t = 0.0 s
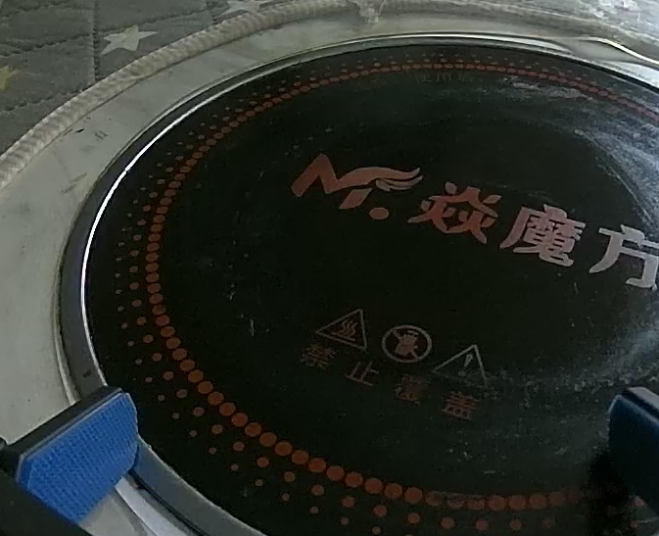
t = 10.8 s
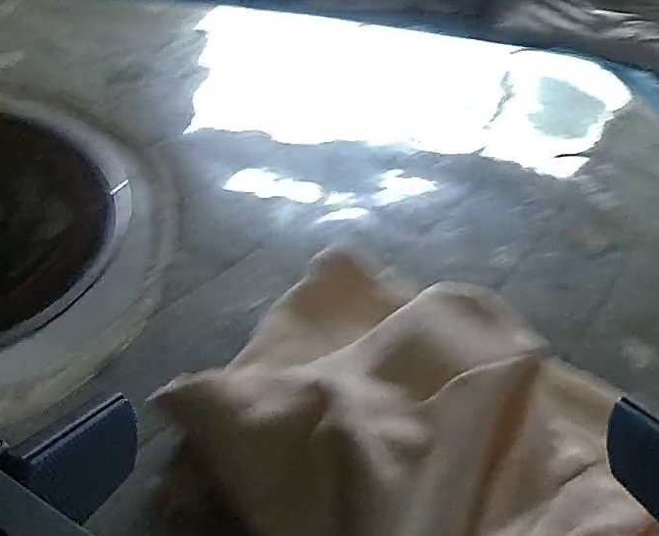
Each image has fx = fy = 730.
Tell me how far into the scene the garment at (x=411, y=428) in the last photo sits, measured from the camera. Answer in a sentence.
Looking through the camera, the garment at (x=411, y=428) in the last photo is about 24.9 centimetres away.
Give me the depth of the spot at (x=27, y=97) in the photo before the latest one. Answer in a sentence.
The depth of the spot at (x=27, y=97) in the photo before the latest one is 27.0 centimetres.
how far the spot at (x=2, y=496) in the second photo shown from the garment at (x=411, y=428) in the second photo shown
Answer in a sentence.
The vector from the spot at (x=2, y=496) in the second photo shown to the garment at (x=411, y=428) in the second photo shown has a length of 18.7 centimetres.
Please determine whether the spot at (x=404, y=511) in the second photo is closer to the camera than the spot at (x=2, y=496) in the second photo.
no
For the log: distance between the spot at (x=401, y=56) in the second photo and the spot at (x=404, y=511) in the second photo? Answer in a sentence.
The actual distance between the spot at (x=401, y=56) in the second photo and the spot at (x=404, y=511) in the second photo is close to 47.5 centimetres.
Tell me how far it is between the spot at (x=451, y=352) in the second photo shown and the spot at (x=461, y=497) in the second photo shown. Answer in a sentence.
The estimated distance from the spot at (x=461, y=497) in the second photo shown to the spot at (x=451, y=352) in the second photo shown is 6.1 centimetres.
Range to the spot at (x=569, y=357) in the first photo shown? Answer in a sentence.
Along the camera's viewing axis, the spot at (x=569, y=357) in the first photo shown is 16.8 centimetres out.
